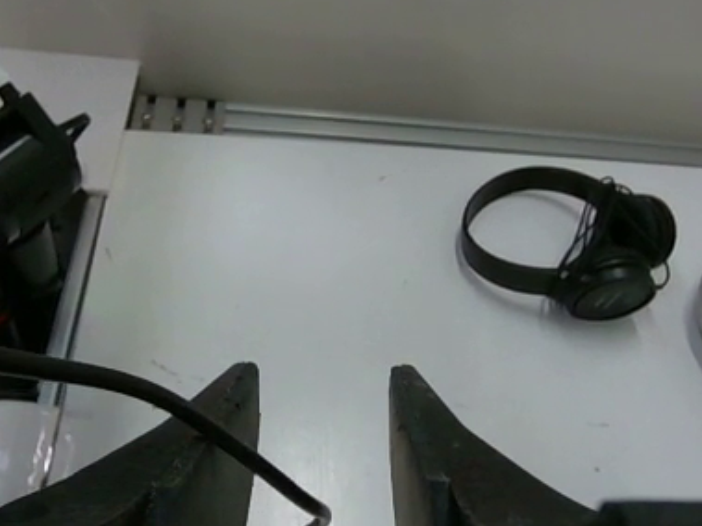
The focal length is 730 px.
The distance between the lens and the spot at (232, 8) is 69.2 cm.
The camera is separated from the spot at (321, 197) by 64.1 cm.
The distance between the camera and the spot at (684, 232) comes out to 67.5 cm.
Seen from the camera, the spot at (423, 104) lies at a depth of 78.1 cm.
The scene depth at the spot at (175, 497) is 8.6 cm.
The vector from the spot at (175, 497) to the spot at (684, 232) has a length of 67.8 cm.
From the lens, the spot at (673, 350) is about 57.4 cm away.
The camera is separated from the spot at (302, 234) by 60.7 cm.
